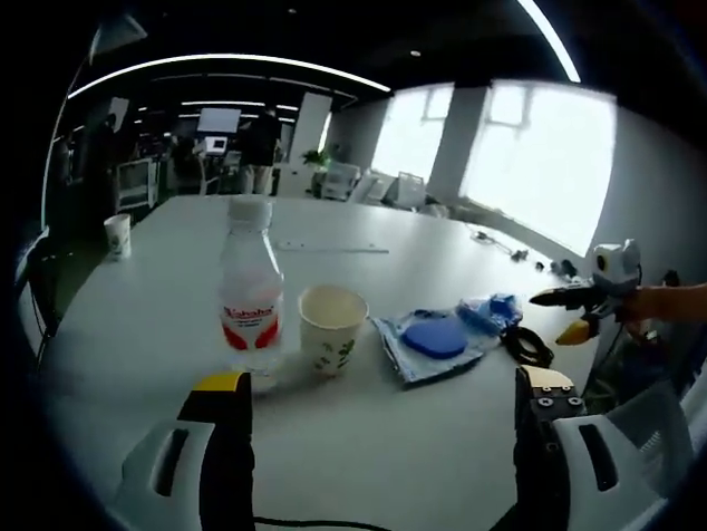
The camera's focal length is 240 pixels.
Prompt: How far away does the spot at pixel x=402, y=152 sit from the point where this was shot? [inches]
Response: 144.1 in

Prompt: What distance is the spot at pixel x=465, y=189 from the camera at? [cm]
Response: 256.8 cm

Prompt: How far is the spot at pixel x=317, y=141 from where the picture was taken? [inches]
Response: 199.7 in

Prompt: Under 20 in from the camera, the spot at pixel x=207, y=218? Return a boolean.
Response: False

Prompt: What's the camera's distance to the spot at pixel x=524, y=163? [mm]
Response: 1845 mm

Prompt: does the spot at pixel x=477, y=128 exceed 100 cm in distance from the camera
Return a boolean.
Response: True

